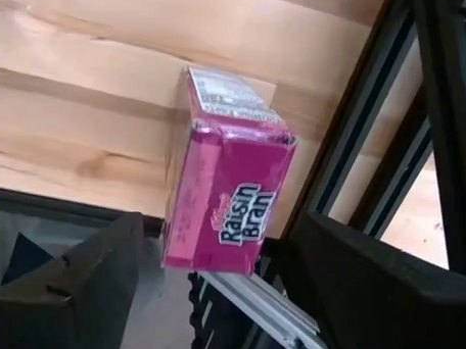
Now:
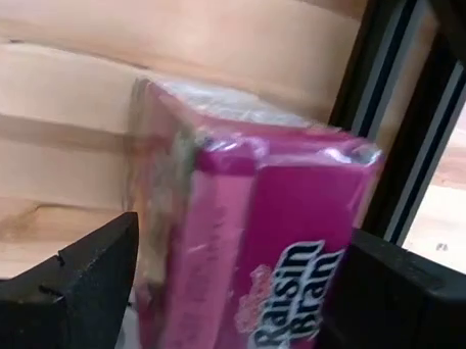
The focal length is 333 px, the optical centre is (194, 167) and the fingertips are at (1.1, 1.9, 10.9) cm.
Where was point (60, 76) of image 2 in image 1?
[128, 63]
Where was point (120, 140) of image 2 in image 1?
[167, 112]
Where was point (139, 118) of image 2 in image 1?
[182, 98]
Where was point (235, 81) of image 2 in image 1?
[258, 73]
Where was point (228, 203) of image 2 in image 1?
[206, 158]
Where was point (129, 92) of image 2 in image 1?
[177, 77]
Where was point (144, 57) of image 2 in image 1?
[189, 52]
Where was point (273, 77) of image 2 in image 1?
[291, 70]
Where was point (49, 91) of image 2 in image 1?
[120, 73]
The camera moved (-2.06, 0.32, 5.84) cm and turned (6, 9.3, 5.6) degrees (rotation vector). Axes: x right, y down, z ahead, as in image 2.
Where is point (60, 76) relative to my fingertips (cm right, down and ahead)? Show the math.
In image 1: (128, 63)
Lens distortion: small
With the camera's turn undone = (128, 63) rotated by (-6, -9.3, -5.6) degrees = (63, 106)
Shift in y = 106 − 76 = 30 px
Pixels from centre = 106 − 167 = -61 px
Depth = (focal length × move down − pixels from centre × move ahead) / shift = (333 × 0.32 − (-61) × 5.84) / 30 = (106.56 − (-356.24)) / 30 = 462.8 / 30 = 15.4 cm
Right of the camera = (x − centre x) × depth / focal length = (60 − 194) × 15.4 / 333 = -6.2 cm
Down from the camera = (y − centre y) × depth / focal length = (76 − 167) × 15.4 / 333 = -4.2 cm
From the fingertips = (right, down, depth) − fingertips = (-6.2, -4.2, 15.4) − (1.1, 1.9, 10.9) = (-7.3, -6.1, 4.5) cm
Would closing now pinch that exact spot? no
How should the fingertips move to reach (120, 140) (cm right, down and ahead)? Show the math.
In image 1: (167, 112)
Lens distortion: small, but the parallax is too slight for a reliable depth
Depth by eye ≈ 17.3 cm
Right of the camera = (x − centre x) × depth / focal length = (120 − 194) × 17.3 / 333 = -3.8 cm
Down from the camera = (y − centre y) × depth / focal length = (140 − 167) × 17.3 / 333 = -1.4 cm
From the fingertips = (right, down, depth) − fingertips = (-3.8, -1.4, 17.3) − (1.1, 1.9, 10.9) = (-4.9, -3.3, 6.4) cm
Would closing now pinch that exact spot? no
